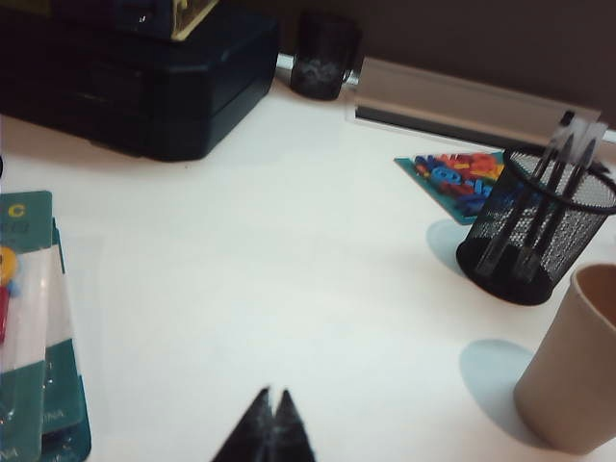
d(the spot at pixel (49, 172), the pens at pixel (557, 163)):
41.2 centimeters.
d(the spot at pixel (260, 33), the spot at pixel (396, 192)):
23.6 centimeters.
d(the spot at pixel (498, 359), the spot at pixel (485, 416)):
5.0 centimeters.
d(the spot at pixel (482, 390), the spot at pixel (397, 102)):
48.6 centimeters.
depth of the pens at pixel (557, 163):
34.9 centimeters.
